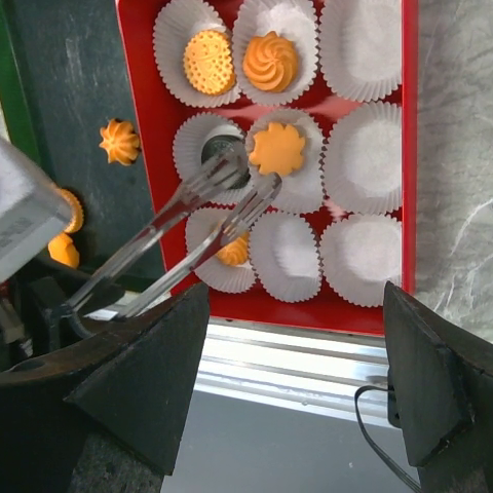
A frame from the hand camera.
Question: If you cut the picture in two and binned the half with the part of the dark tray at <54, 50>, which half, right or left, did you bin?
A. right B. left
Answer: B

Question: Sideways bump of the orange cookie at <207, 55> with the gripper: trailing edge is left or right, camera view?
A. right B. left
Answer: A

